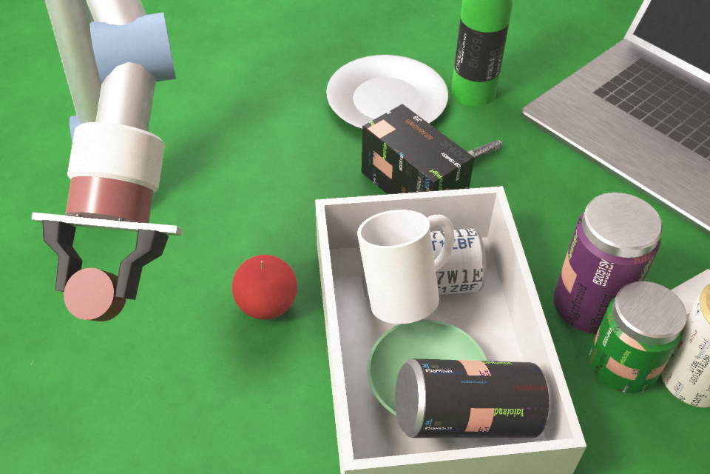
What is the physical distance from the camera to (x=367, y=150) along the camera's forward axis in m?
0.932

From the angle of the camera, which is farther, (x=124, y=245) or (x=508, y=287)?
(x=124, y=245)

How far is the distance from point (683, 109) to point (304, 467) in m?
0.677

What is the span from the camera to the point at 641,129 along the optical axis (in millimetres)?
1009

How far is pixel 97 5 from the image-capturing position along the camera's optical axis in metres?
0.630

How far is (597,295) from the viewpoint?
76.9 cm

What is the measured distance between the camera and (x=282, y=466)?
0.723 metres

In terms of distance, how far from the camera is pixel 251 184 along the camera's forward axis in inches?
37.61

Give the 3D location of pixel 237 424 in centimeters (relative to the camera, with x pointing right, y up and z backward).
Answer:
(-11.0, -17.5, -74.9)

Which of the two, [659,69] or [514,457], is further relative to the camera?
[659,69]

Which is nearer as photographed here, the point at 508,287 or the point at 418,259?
the point at 418,259

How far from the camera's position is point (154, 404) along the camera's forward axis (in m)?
0.762

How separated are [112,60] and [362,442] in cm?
39.6

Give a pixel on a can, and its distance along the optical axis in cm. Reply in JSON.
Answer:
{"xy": [472, 399], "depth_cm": 66.1}

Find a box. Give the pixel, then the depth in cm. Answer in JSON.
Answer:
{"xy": [412, 155], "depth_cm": 88.1}

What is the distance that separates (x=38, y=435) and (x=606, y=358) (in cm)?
53.4

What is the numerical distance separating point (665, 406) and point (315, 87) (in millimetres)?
591

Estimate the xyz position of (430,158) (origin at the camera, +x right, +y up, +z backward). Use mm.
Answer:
(83, 86, -877)

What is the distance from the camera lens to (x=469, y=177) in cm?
90.1
